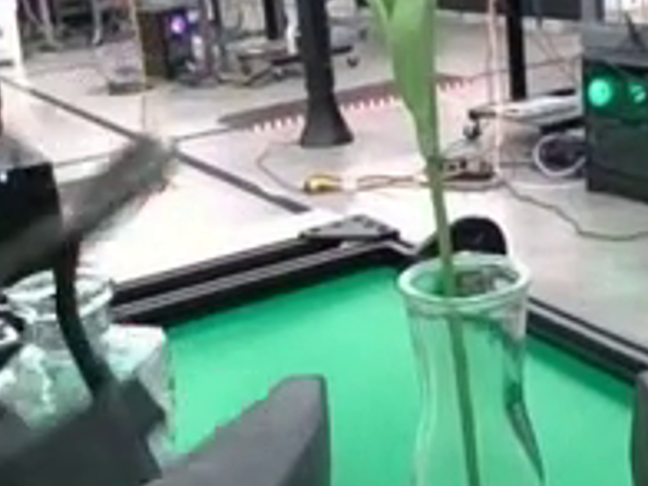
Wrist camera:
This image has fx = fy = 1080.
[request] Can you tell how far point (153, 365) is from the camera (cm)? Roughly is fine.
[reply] Approx. 48 cm.
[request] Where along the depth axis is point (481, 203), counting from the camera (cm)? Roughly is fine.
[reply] Approx. 377 cm.
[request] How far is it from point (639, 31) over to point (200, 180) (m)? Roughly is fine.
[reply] Approx. 1.79 m.
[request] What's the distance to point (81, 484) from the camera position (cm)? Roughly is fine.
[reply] Approx. 27 cm.
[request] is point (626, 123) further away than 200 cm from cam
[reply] Yes.
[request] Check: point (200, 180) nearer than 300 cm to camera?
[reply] No.
